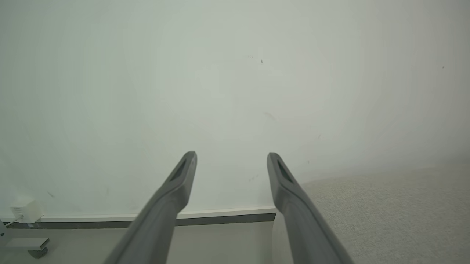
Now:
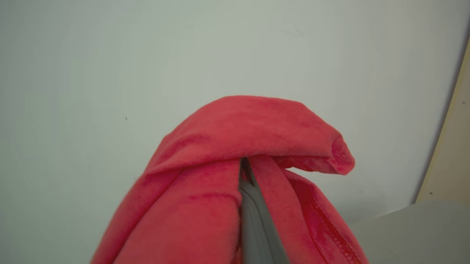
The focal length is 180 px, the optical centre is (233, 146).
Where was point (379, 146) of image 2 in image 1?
out of view
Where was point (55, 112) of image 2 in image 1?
[200, 62]
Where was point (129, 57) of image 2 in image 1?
[249, 10]
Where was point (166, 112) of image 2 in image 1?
[276, 53]
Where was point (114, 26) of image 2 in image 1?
out of view
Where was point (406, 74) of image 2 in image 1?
out of view
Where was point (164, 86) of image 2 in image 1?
[276, 30]
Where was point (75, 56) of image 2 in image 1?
[213, 15]
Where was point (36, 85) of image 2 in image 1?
[188, 43]
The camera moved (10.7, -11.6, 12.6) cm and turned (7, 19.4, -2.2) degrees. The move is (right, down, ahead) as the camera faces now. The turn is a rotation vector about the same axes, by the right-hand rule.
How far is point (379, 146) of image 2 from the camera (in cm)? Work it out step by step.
Match in image 1: out of view, so can't triangulate
Depth by eye ≈ 63.1 cm
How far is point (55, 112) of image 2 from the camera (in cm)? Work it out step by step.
Match in image 1: (200, 62)
Lens distortion: too large to triangulate
Depth by eye ≈ 35.2 cm
